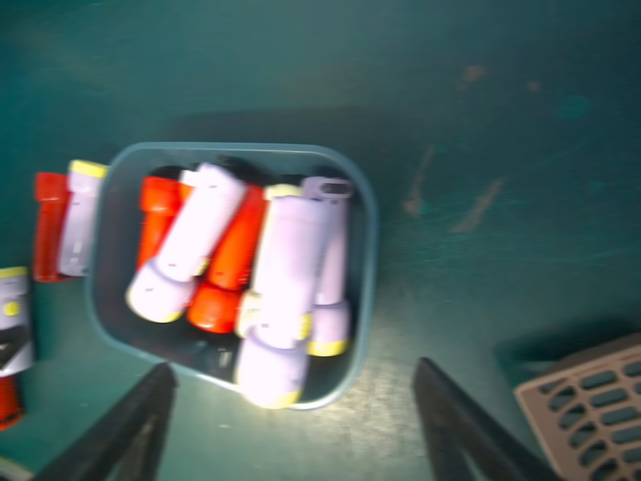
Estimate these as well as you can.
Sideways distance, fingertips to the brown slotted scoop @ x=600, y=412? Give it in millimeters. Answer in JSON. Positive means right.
{"right_mm": 197}

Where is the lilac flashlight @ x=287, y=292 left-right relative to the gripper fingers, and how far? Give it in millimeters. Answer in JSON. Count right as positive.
{"right_mm": -3}

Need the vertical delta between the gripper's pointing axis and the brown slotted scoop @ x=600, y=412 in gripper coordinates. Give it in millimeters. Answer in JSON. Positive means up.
{"up_mm": -85}

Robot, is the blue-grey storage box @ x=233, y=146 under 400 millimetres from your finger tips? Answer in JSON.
{"result": true}

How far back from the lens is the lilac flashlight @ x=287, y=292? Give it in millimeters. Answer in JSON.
{"result_mm": 168}

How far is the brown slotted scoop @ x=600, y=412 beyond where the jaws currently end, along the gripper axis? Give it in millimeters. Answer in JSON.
{"result_mm": 46}

